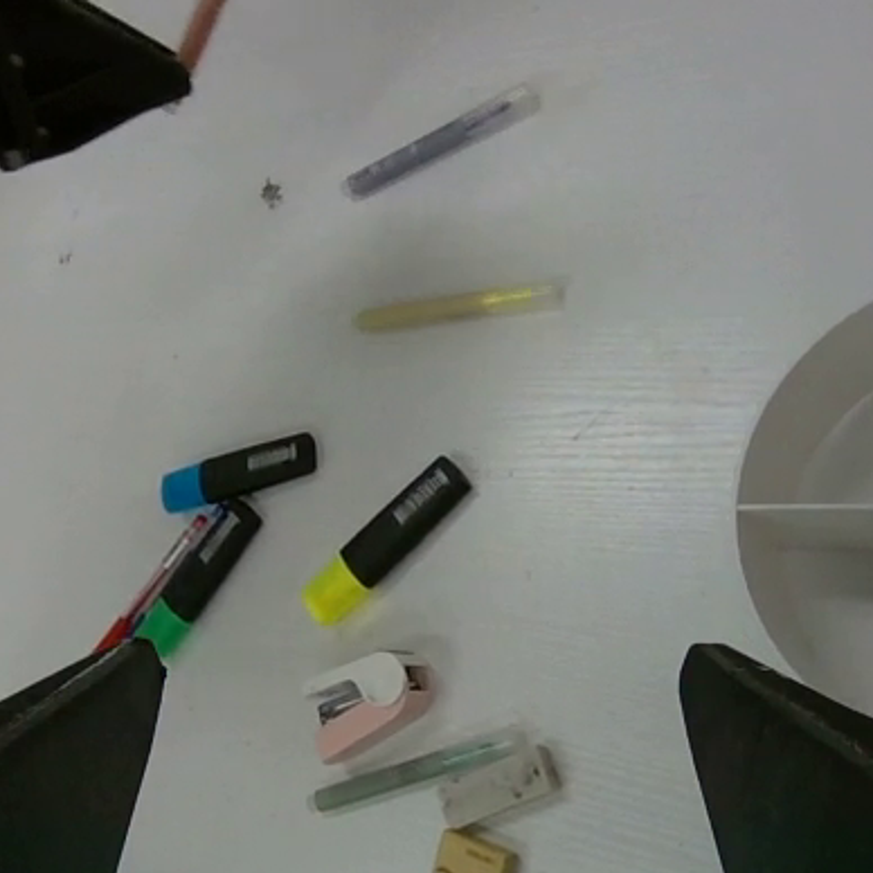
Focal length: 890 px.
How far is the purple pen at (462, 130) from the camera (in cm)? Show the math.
True span ≈ 12.1 cm
Edges: (345, 190), (538, 93)
Span in the image = √((538 − 345)² + (190 − 93)²) = 216 px
Depth = focal length × true span ÷ span in the image = 890 × 12.1 ÷ 216 = 49.9 cm
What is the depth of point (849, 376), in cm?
28.2
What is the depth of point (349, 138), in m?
0.52
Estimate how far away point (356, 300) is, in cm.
49.5
